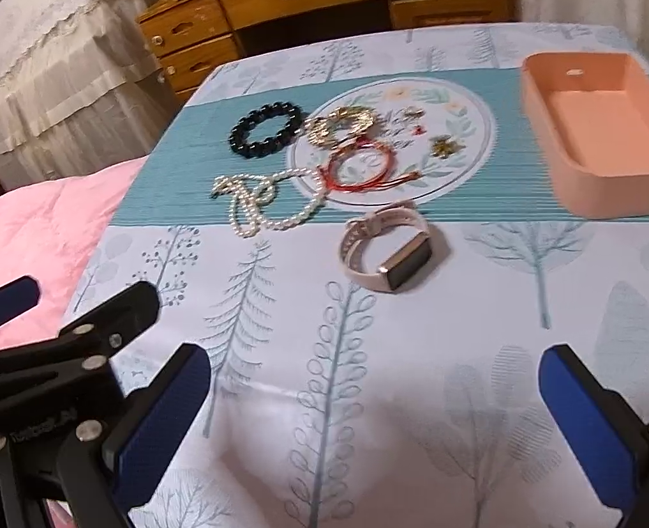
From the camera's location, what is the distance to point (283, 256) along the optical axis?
30.8 centimetres

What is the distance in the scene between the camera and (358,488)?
196mm

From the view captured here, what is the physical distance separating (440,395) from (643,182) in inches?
7.83

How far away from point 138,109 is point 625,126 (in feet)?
4.796

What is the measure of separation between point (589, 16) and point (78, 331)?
0.837 metres

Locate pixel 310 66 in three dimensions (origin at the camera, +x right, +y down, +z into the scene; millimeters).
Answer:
(-26, -272, 495)

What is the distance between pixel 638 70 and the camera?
24.9cm

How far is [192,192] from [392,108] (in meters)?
0.232

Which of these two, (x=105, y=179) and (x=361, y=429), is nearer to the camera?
(x=361, y=429)

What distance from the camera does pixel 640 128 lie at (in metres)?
0.262

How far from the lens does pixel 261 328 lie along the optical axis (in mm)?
277

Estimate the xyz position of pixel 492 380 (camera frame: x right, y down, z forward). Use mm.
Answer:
(96, 70, 205)

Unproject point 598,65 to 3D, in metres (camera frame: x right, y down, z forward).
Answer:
(0.270, -0.196, 0.281)

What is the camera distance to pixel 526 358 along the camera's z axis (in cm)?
20.5

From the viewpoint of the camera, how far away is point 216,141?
0.446 metres

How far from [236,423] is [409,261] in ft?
0.519

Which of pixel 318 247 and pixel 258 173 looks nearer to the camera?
pixel 318 247

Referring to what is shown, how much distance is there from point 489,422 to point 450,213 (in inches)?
6.17

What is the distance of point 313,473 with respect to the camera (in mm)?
208

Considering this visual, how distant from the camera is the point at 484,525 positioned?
162 millimetres

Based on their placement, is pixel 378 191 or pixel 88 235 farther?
pixel 88 235

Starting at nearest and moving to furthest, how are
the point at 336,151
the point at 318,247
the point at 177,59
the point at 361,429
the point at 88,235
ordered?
1. the point at 361,429
2. the point at 318,247
3. the point at 336,151
4. the point at 88,235
5. the point at 177,59

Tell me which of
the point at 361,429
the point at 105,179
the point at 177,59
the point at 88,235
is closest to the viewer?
the point at 361,429
